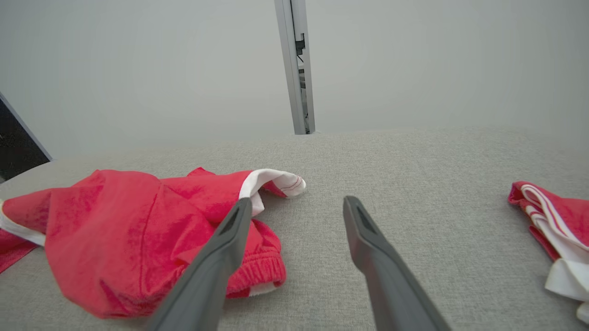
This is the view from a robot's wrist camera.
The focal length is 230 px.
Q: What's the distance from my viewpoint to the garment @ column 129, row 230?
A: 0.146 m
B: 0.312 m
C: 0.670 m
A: A
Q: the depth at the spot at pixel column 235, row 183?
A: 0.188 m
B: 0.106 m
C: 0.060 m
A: A
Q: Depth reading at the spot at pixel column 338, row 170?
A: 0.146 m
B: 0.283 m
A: B
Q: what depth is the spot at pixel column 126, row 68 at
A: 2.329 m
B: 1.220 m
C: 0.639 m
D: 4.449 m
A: C
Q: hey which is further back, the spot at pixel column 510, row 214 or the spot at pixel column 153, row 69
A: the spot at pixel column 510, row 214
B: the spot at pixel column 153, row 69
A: B
